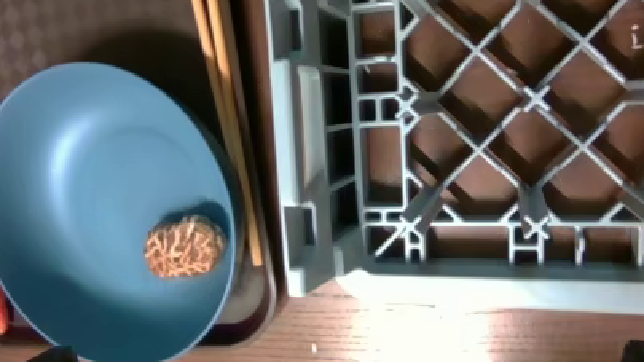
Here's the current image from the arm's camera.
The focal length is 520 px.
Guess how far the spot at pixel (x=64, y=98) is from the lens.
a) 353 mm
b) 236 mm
a
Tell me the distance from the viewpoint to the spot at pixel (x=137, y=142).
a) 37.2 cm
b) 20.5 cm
a
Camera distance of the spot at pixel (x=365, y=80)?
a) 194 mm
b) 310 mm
b
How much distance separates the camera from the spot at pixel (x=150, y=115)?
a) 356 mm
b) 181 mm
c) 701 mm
a
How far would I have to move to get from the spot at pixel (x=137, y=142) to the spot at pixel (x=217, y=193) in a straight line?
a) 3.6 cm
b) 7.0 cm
b
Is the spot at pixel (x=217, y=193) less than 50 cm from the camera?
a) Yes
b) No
a
